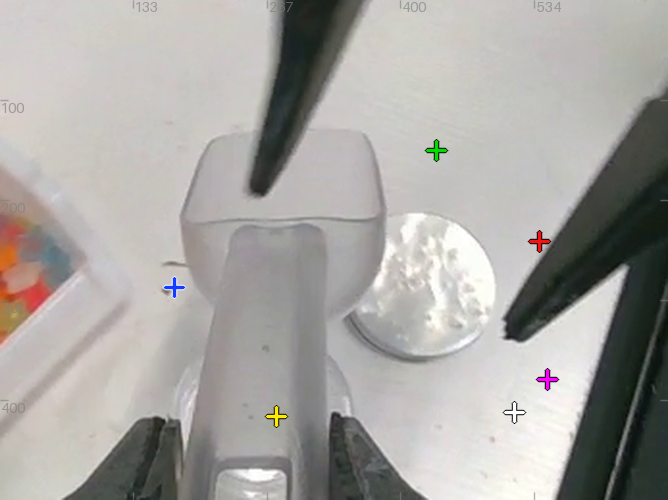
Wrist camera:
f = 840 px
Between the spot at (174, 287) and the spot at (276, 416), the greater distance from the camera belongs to the spot at (174, 287).
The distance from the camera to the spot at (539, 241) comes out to 49 centimetres.
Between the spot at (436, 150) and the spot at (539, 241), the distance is 8 centimetres.
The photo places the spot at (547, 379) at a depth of 46 centimetres.
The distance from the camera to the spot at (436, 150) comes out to 50 centimetres.
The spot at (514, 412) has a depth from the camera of 45 centimetres.
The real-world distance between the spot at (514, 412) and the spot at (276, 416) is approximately 33 centimetres.
